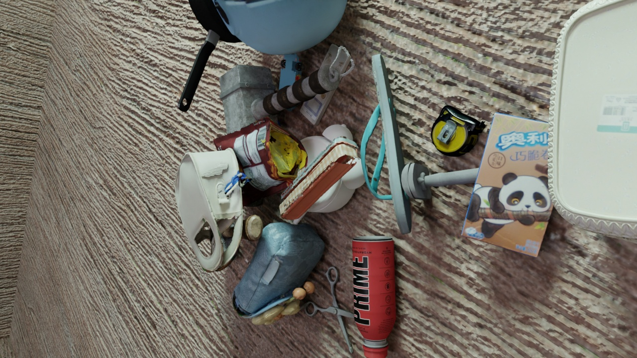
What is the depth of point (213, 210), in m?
0.744
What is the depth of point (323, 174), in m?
0.642
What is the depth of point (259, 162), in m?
0.743
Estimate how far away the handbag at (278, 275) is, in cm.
79.5
